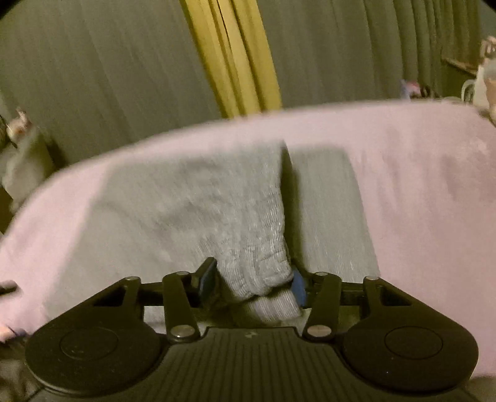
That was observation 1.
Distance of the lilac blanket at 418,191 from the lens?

~0.227 metres.

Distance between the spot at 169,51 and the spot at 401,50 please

~1.203 metres.

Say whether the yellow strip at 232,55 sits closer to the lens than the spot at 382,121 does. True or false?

False.

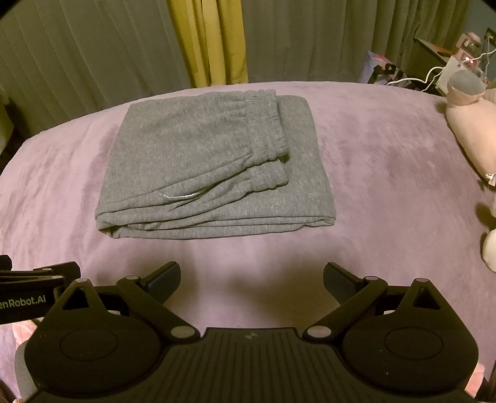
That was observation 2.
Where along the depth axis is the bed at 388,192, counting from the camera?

~0.345 metres.

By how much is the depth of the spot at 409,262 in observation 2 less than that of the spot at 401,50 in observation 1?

0.530 metres.

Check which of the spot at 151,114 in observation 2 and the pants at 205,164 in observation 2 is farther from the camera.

The spot at 151,114 in observation 2.

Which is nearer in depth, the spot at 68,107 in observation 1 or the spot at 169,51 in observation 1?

The spot at 169,51 in observation 1.

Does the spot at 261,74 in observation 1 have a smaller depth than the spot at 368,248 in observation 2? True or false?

False.

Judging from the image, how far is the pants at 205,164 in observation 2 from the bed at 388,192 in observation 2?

~0.300 metres.

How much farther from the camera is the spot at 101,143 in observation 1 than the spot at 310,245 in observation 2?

0.897 metres.

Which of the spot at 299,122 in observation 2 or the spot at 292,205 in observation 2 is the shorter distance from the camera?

The spot at 292,205 in observation 2.

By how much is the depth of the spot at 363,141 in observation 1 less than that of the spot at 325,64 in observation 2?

0.782 metres.

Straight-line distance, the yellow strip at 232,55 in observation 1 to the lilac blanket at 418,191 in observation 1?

~1.043 metres.

